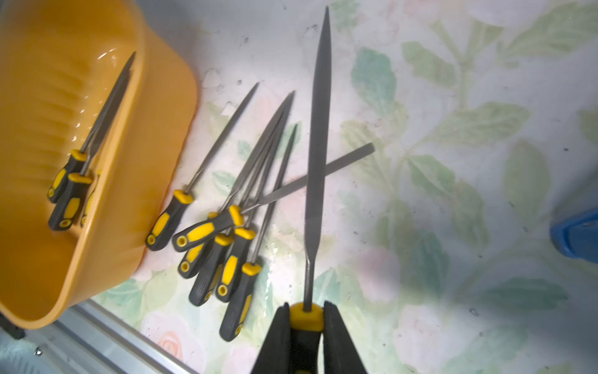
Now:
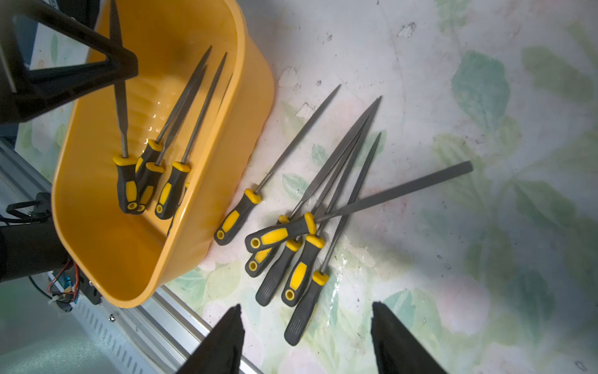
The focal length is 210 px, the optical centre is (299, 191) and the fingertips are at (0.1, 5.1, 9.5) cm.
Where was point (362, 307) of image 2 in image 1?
[294, 293]
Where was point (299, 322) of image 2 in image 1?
[232, 316]
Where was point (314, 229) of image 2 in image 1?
[240, 220]
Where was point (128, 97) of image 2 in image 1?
[43, 105]
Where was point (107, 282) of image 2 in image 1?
[16, 304]
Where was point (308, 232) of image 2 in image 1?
[234, 223]
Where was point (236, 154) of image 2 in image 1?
[157, 153]
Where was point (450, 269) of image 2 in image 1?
[365, 243]
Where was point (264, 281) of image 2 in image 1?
[196, 280]
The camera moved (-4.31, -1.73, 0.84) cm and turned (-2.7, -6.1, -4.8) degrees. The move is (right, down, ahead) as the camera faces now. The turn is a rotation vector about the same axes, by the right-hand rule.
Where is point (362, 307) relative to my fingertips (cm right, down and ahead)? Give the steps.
Match in image 1: (294, 293)
Lens distortion: small
Without the rotation = (294, 293) rotated by (2.7, 6.1, 4.8) degrees = (308, 281)
Shift in x = 308 - 362 = -54 px
Pixels from centre = 308 - 299 = 9 px
Depth = (focal length * move right - pixels from centre * move ahead) / shift = (210 * (-4.31) - 9 * 0.84) / (-54) = (-905.1 - 7.56) / (-54) = -912.66 / (-54) = 16.9 cm
Right of the camera: about 5.0 cm
Down from the camera: about 8.7 cm
From the fingertips = (right, down, depth) - fingertips = (5.0, 8.7, 16.9) - (0.1, 5.1, 9.5) = (4.9, 3.6, 7.4) cm
Is that point where the fingertips would close? no
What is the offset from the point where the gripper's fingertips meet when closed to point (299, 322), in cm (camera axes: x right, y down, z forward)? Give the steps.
Match in image 1: (232, 316)
Lens distortion: small
Without the rotation = (232, 316) rotated by (2.7, 6.1, 4.8) degrees = (248, 295)
Shift in x = 248 - 299 = -51 px
Pixels from centre = 248 - 299 = -51 px
Depth = (focal length * move right - pixels from centre * move ahead) / shift = (210 * (-4.31) - (-51) * 0.84) / (-51) = (-905.1 - (-42.84)) / (-51) = -862.26 / (-51) = 16.9 cm
Right of the camera: about 0.0 cm
Down from the camera: about 9.8 cm
From the fingertips = (right, down, depth) - fingertips = (0.0, 9.8, 16.9) - (0.1, 5.1, 9.5) = (-0.1, 4.7, 7.4) cm
Is that point where the fingertips would close? no
